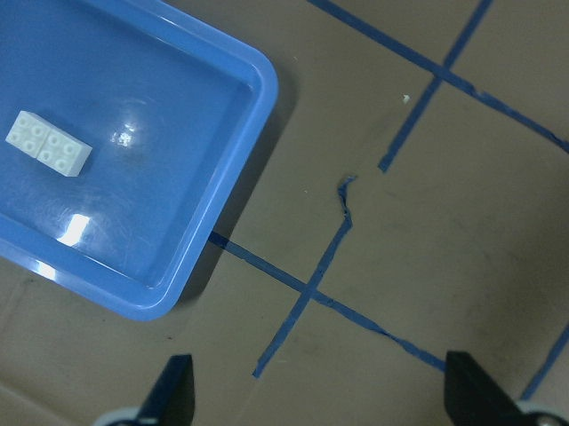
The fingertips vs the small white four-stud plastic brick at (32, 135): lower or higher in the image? lower
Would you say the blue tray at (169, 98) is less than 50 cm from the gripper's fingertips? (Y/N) Y
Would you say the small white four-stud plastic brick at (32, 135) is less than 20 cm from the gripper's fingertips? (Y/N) N
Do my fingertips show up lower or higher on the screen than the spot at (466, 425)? higher
